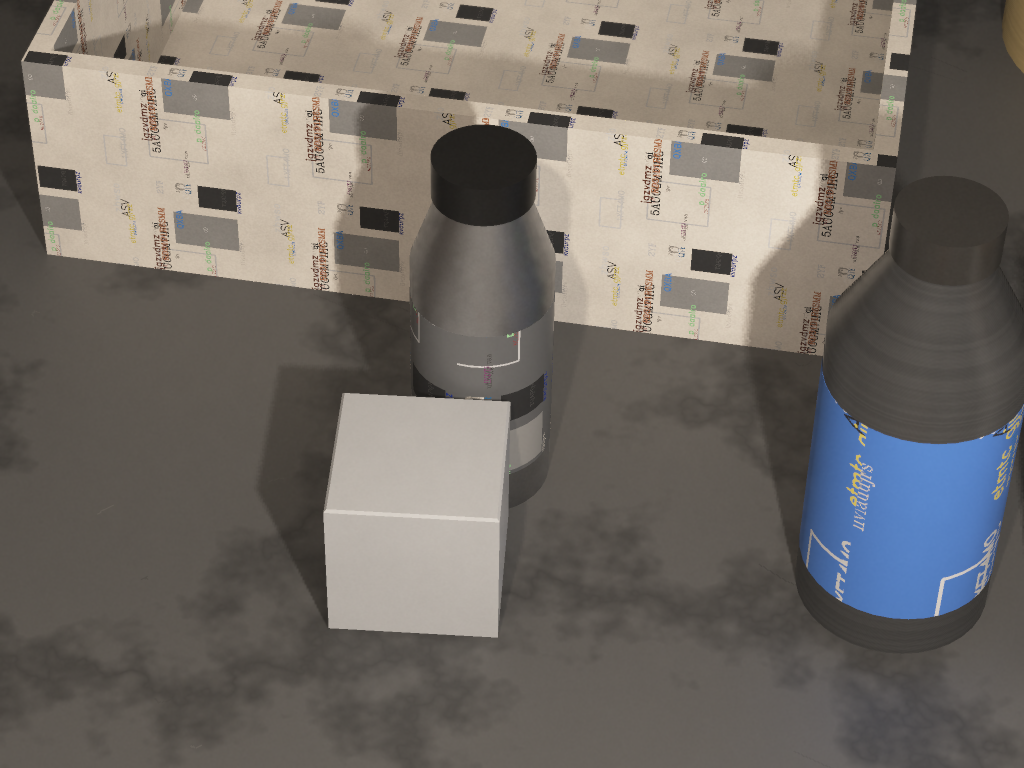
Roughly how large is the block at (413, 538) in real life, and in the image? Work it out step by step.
Actual size ≈ 6.9 cm
Edges: (409, 632), (421, 397)
Size in pixels = √((421 − 409)² + (632 − 397)²) = 235 px
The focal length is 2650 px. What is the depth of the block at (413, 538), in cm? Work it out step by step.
Depth = focal length × actual size ÷ size in pixels = 2650 × 6.9 ÷ 235 = 77.8 cm
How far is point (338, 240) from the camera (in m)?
0.871
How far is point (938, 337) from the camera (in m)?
0.701
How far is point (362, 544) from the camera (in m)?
0.750
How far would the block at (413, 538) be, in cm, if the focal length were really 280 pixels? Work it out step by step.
Depth = focal length × actual size ÷ size in pixels = 280 × 6.9 ÷ 235 = 8.2 cm
